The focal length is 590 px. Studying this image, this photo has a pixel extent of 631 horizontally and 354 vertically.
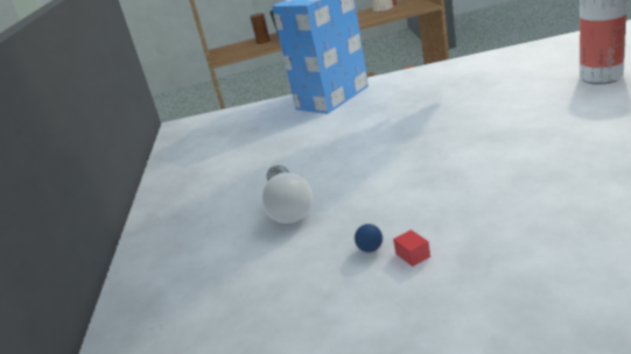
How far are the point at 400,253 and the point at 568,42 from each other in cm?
57.2

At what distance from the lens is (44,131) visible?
1.732 ft

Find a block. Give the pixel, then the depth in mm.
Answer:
[412,247], 500 mm

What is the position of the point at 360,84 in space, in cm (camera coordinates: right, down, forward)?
(6.8, -13.9, 88.8)

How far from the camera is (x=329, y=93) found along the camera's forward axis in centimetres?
83.4

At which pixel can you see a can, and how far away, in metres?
(603, 25), 0.710 metres

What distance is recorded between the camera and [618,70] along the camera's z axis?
73.7 cm

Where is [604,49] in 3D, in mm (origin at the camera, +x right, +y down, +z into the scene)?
(356, -157, 723)

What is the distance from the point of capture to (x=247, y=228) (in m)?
0.611

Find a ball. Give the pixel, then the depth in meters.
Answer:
(369, 238), 0.518 meters

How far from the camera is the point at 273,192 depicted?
57.7 centimetres

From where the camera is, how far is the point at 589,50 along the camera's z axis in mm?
734

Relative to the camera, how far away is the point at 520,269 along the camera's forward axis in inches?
18.67

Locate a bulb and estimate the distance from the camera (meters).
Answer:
(286, 196), 0.573 meters

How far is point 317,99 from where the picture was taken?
83.8cm
